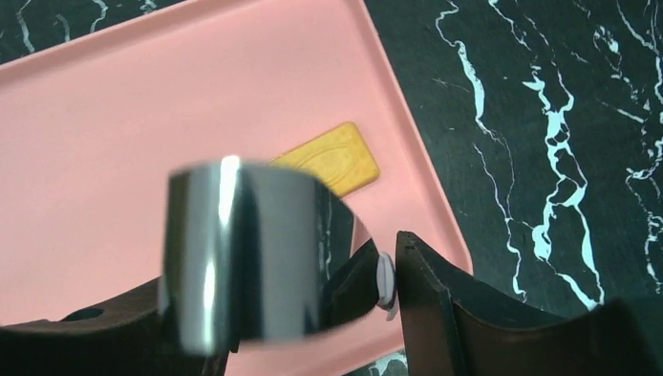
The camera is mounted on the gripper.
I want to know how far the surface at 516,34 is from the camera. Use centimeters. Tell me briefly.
Close to 25.0 centimeters.
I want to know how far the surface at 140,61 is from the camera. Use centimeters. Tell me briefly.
Close to 23.9 centimeters.
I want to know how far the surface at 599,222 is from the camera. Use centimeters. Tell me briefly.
Close to 24.0 centimeters.
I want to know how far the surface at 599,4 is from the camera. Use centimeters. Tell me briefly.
Close to 25.4 centimeters.
